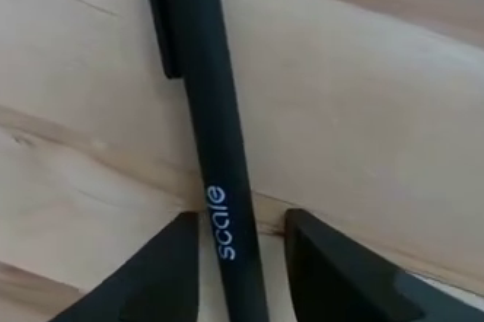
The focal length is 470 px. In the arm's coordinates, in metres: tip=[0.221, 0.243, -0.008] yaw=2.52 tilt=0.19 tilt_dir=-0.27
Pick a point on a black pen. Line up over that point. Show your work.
Black pen: at (217, 163)
Going straight down, the gripper lands at: (250, 229)
Offset right in the picture ≈ -0.008 m
Offset up in the picture ≈ 0.018 m
Picture right, in the arm's axes = (cos(yaw), sin(yaw)) = (cos(2.52), sin(2.52)) = (-0.813, 0.582)
Picture up, in the arm's axes = (-sin(yaw), cos(yaw)) = (-0.582, -0.813)
Move = offset right * picture right + offset up * picture up = -0.008 * (-0.813, 0.582) + 0.018 * (-0.582, -0.813) = (-0.004, -0.019) m
New position = tip + move = (0.221, 0.243) + (-0.004, -0.019) = (0.217, 0.224) m
Distance to move = sqrt((-0.004)^2 + (-0.019)^2) = 0.019 m
Already lined up (within 0.02 m)? 0.019 < 0.02, so yes
